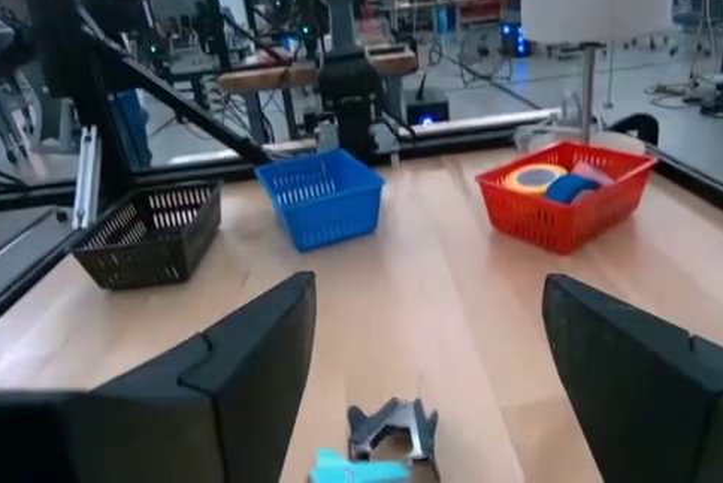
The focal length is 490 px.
moving the gripper 0.2 m forward: do the fingertips end up short of the blue tape roll at pixel (572, 184)? Reply YES or NO. -> YES.
If the fingertips moved straight toward the yellow tape roll at pixel (529, 178) and could travel 0.2 m, would they reach it? Reply YES or NO. -> NO.
The blue tape roll at pixel (572, 184) to the right of fingertips? Reply YES or NO. -> YES.
Which side of the gripper jaws is the red basket at pixel (556, 226) on in the image, right or left? -> Right.
